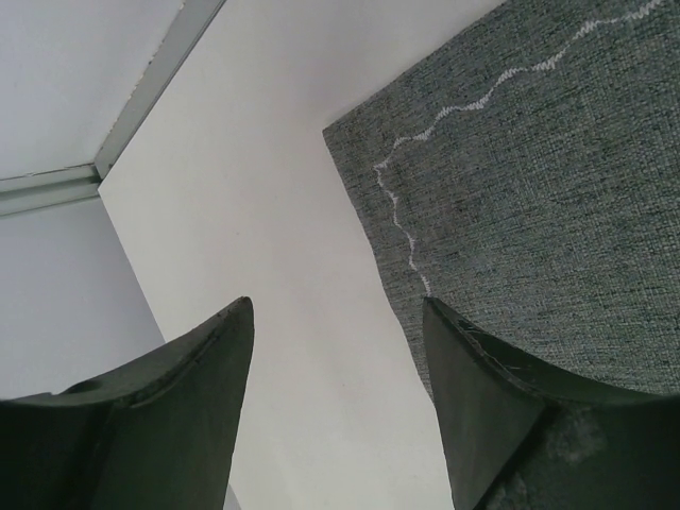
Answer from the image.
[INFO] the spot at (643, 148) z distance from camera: 112 millimetres
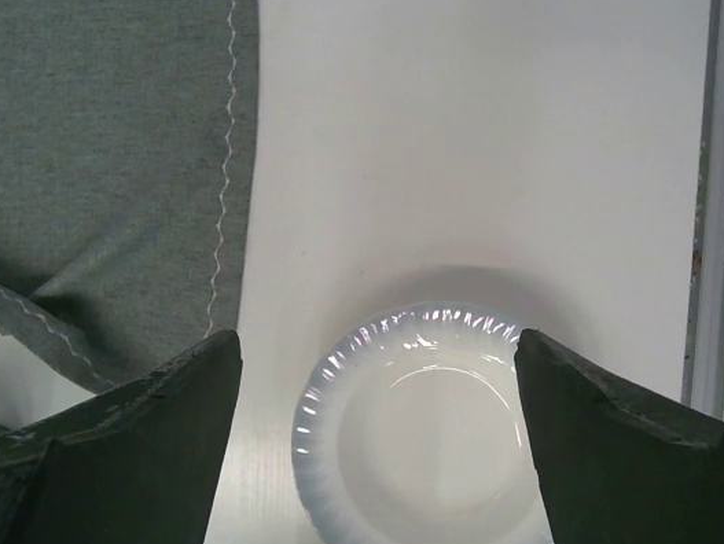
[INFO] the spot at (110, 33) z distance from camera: 429 millimetres
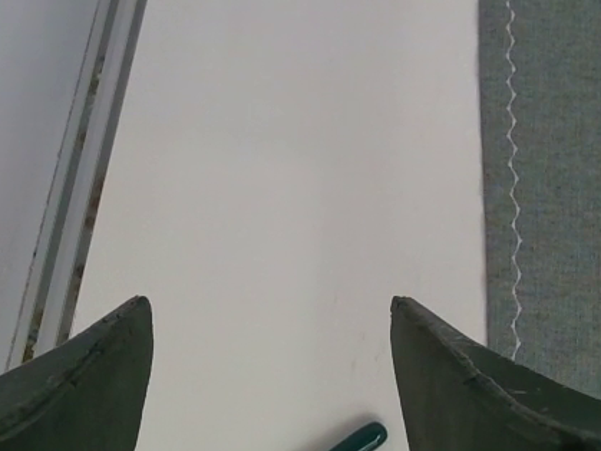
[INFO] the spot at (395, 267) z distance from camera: 386 millimetres
